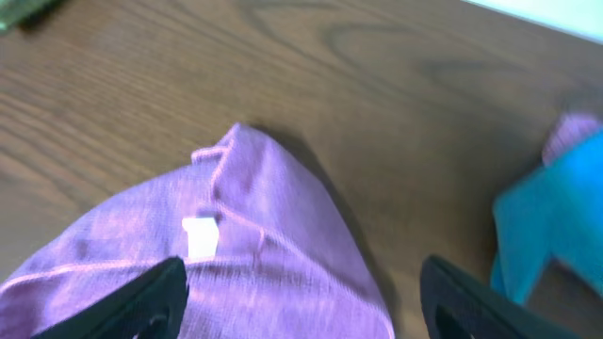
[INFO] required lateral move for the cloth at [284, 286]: left
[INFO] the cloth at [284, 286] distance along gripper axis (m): 0.096
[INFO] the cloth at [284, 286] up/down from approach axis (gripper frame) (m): down 0.101
